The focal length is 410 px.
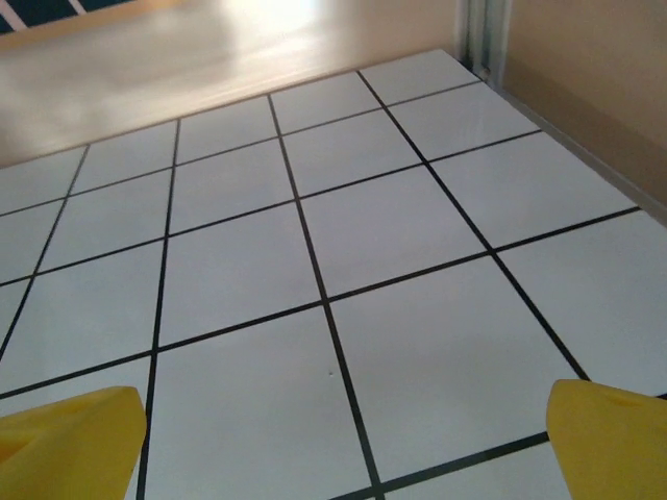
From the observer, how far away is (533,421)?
0.17 m

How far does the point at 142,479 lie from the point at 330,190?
0.21 meters

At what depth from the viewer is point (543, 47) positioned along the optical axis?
0.38m

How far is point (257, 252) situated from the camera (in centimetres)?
27.2

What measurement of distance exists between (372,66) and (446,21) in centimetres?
9.2

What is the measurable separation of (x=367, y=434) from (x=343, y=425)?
1.2 centimetres

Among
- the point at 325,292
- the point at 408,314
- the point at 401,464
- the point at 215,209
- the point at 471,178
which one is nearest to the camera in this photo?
the point at 401,464

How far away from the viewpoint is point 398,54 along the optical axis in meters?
0.46

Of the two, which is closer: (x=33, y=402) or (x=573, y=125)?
(x=33, y=402)

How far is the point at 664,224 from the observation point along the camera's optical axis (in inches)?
9.13

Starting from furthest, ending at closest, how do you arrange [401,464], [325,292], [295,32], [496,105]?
[295,32] > [496,105] > [325,292] > [401,464]

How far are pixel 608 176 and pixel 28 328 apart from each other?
0.43 m

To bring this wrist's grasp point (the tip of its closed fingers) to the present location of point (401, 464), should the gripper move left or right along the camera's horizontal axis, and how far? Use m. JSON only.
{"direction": "right", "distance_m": 0.026}

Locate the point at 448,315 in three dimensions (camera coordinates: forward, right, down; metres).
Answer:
(0.213, 0.060, 0.031)

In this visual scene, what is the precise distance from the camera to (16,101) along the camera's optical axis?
15.80 inches

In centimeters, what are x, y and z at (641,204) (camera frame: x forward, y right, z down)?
(25.8, 19.5, -3.2)

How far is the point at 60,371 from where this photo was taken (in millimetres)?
232

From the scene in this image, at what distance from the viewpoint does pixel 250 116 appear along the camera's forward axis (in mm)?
416

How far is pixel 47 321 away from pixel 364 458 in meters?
0.22

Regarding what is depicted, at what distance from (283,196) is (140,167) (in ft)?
0.54

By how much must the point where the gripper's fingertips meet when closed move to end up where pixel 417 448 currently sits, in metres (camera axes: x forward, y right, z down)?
(0.078, 0.033, 0.047)

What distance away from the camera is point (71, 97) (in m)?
0.41

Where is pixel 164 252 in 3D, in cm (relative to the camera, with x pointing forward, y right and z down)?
(29.1, -12.0, -0.1)

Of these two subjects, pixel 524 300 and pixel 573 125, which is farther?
pixel 573 125

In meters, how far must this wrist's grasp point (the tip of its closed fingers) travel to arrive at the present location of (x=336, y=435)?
0.10

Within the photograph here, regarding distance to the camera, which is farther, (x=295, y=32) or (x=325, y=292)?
(x=295, y=32)

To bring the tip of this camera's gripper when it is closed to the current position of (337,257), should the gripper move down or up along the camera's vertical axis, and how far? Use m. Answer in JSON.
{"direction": "up", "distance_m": 0.032}
